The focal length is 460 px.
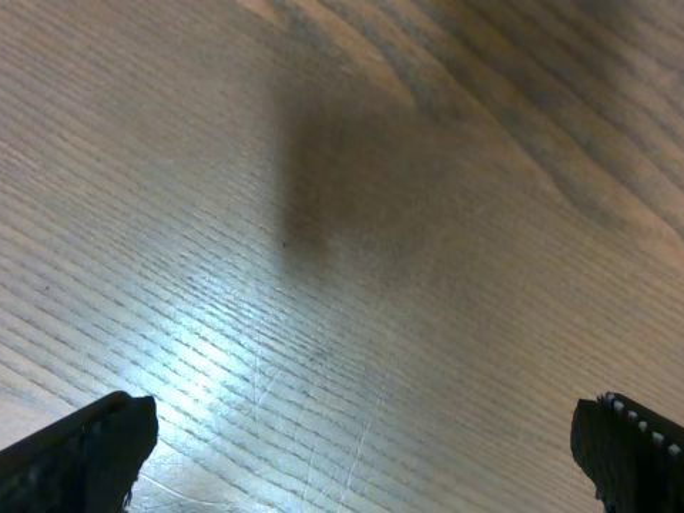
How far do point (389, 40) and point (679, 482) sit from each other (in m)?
0.170

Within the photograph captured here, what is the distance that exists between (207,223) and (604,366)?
185 millimetres

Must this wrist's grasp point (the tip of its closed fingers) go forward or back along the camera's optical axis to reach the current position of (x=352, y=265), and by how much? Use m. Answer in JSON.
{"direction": "forward", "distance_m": 0.099}

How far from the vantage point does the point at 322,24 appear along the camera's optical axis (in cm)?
18.2

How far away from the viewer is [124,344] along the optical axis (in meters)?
0.195

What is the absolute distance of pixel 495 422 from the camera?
0.204m

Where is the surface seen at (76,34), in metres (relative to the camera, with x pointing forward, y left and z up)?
(0.181, 0.101, 0.084)

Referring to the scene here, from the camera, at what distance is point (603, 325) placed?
0.655 feet

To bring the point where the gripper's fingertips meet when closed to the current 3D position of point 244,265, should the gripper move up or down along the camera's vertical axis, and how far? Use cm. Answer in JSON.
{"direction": "up", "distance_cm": 3.0}

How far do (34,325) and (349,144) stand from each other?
147 millimetres

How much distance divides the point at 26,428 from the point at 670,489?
227 millimetres

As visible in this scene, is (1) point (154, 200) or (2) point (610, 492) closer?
(2) point (610, 492)

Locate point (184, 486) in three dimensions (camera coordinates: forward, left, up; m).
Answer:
(0.204, 0.068, -0.100)

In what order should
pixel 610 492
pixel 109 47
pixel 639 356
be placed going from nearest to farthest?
pixel 610 492 → pixel 109 47 → pixel 639 356

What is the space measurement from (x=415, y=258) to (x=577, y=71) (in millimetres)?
103

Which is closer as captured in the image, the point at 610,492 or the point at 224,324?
the point at 610,492

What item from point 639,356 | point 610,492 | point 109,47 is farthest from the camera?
point 639,356

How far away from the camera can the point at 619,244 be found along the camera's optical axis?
19.5cm

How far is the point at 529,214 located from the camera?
193mm

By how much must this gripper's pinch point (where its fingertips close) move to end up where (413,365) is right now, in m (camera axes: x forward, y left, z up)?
(0.104, -0.027, -0.013)

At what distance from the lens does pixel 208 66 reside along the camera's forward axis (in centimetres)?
18.3

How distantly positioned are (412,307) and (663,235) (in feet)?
0.381

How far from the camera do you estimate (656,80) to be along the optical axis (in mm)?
187

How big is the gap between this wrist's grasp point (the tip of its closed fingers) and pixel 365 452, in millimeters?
121

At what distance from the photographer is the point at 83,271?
0.628ft

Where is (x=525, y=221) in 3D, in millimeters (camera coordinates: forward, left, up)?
(193, -78, 15)
